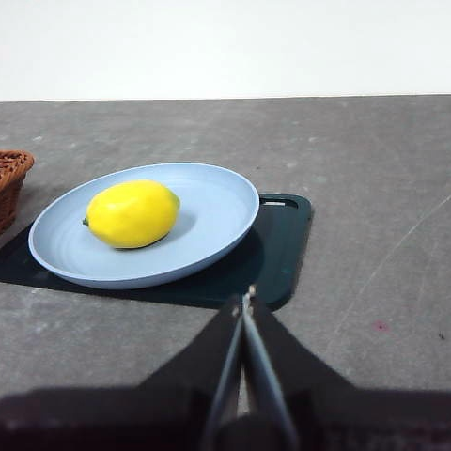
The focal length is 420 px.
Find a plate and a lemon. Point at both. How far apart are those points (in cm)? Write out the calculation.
Plate: pixel (220, 201), depth ≈ 41.1 cm
Lemon: pixel (130, 215), depth ≈ 33.8 cm
Gap in the image plane ≈ 6.9 cm
Depth gap = 41.1 − 33.8 = 7.3 cm
Distance = √(gap in the image plane² + depth gap²) = √(6.9² + 7.3²) = 10.0 cm
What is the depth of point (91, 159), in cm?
57.8
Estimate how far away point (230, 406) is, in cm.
10.1
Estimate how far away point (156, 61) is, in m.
0.756
